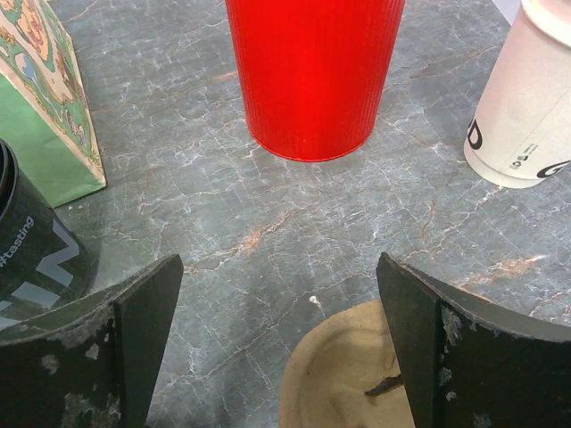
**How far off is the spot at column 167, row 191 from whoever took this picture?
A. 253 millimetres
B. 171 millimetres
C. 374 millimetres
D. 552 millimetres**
A. 253 millimetres

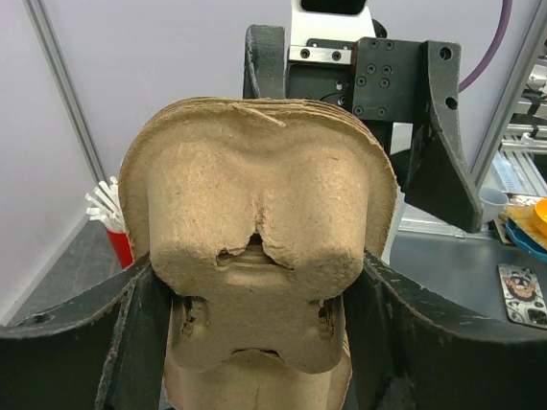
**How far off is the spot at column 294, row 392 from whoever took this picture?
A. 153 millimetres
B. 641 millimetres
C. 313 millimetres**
A. 153 millimetres

